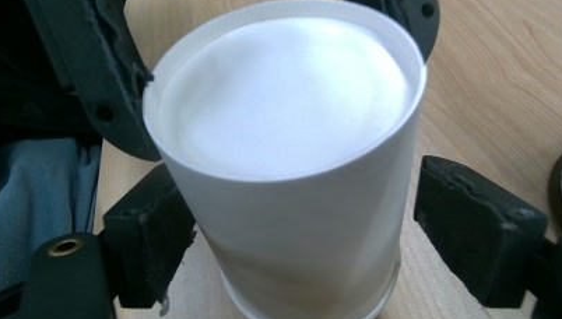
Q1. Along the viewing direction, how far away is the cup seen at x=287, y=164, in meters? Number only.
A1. 0.059

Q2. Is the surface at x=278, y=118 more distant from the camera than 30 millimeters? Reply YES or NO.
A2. YES

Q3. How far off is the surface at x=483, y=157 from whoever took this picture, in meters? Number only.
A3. 0.181

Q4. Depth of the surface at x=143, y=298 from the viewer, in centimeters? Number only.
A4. 6.7

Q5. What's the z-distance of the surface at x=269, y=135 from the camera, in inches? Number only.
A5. 2.5

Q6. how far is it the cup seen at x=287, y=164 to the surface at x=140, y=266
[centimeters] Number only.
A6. 3.8

